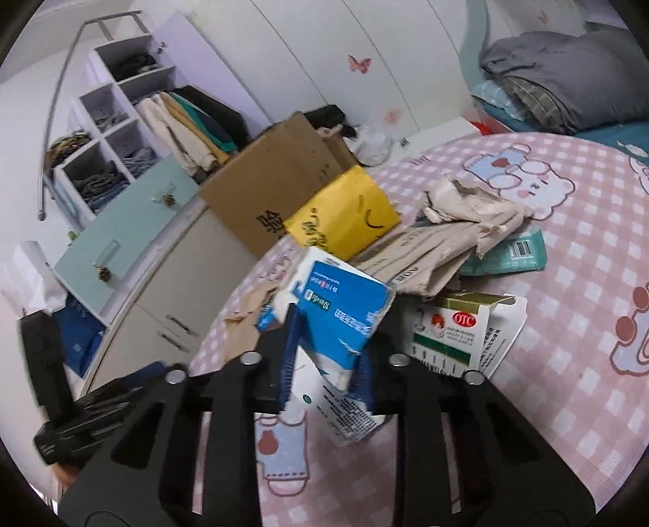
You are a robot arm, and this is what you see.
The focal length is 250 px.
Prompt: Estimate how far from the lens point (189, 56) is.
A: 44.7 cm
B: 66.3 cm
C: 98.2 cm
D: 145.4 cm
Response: C

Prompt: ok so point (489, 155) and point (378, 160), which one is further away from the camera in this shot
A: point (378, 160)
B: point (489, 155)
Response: A

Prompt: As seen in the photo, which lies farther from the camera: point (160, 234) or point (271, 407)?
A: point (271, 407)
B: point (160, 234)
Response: B

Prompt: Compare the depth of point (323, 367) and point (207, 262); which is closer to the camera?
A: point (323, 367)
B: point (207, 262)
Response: A

